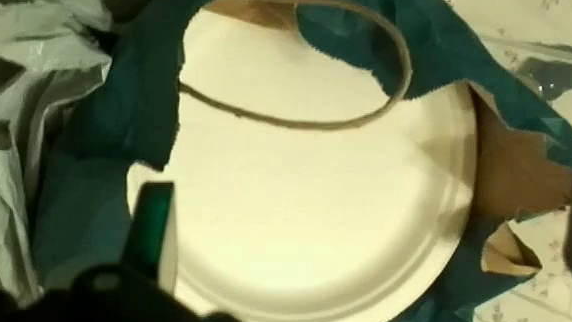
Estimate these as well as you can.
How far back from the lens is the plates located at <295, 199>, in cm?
49.6
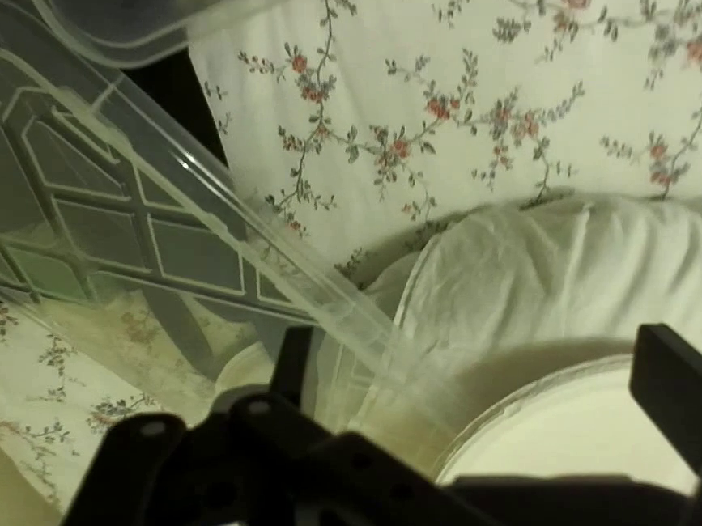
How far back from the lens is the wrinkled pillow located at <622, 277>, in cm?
43.5
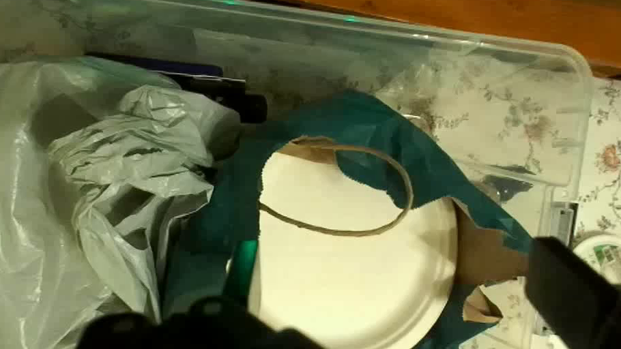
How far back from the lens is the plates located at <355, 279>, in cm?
50.3
